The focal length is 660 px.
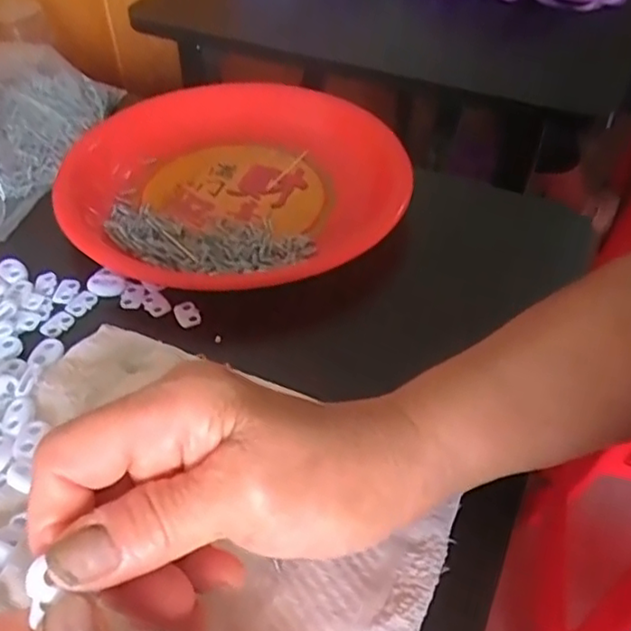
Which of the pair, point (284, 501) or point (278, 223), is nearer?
point (284, 501)

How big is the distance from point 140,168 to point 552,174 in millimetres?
1002

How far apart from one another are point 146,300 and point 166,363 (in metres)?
0.054

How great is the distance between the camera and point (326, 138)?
19.58 inches

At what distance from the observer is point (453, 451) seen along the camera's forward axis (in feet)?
0.765

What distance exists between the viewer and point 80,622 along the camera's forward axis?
18.4 cm

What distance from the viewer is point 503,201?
48.1cm

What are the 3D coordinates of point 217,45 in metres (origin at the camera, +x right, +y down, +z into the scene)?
(-0.096, -0.264, 0.645)

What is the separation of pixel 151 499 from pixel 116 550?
1.7 cm

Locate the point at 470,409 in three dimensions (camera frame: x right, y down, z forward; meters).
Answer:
(0.057, 0.034, 0.241)

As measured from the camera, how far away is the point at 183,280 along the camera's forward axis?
36.7 cm

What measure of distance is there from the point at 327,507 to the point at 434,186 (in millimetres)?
343

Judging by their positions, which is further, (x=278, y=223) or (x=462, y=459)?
(x=278, y=223)

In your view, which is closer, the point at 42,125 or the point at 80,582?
the point at 80,582

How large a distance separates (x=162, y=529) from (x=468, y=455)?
0.111 metres

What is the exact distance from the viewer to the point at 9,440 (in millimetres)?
307

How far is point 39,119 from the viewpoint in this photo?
18.71 inches

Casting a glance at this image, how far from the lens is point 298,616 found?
0.256 metres

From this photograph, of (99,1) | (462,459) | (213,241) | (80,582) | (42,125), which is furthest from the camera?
(99,1)

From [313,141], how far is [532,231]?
0.181m

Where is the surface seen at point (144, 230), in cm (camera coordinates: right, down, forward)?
(-10.9, -5.4, 41.8)

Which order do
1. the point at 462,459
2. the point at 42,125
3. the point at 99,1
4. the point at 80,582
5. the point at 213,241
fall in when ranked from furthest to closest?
the point at 99,1 → the point at 42,125 → the point at 213,241 → the point at 462,459 → the point at 80,582

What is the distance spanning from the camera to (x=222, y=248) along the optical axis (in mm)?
409
